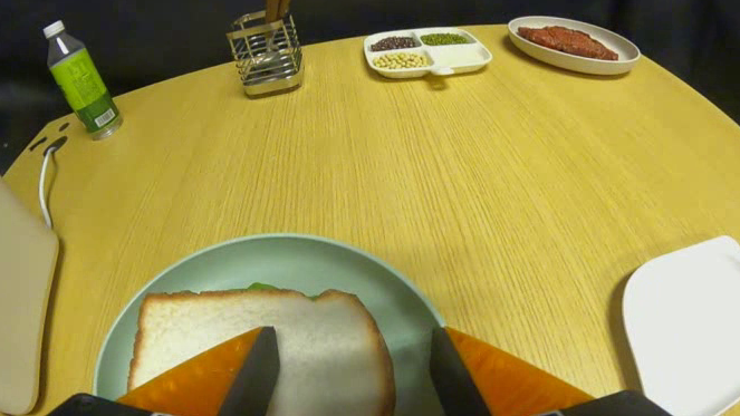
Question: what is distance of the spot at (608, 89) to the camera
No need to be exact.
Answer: 352 mm.

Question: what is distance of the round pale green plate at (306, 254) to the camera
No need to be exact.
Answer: 213 mm.

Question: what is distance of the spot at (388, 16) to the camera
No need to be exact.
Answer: 556 mm.

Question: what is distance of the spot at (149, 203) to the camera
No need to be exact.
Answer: 304 mm.

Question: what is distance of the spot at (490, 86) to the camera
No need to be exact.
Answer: 379 mm.

